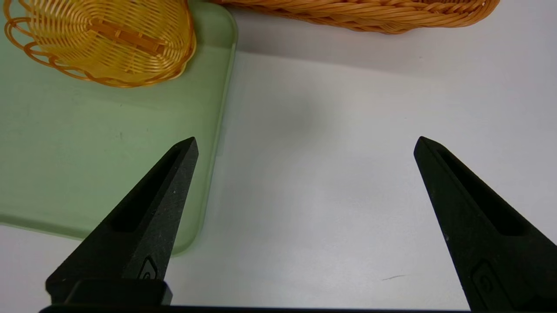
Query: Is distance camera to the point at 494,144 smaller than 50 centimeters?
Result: yes
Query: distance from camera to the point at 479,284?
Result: 7.7 centimeters
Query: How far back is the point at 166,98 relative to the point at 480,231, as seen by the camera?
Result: 22.8 centimeters
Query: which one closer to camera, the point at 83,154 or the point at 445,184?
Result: the point at 445,184
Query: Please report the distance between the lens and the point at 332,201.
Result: 28.8 centimeters
